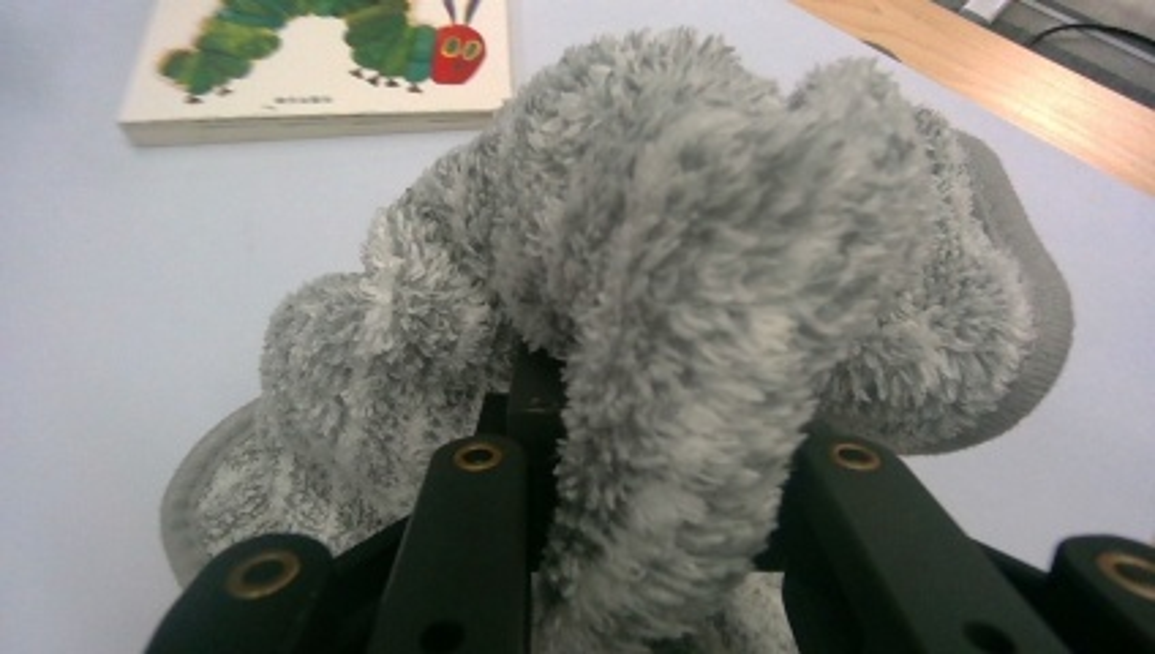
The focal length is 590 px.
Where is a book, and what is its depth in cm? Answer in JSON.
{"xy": [257, 69], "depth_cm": 28.5}
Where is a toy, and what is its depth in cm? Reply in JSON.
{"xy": [764, 252], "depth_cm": 6.2}
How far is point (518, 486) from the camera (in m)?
0.069
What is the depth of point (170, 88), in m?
0.277
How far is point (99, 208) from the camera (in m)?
0.264
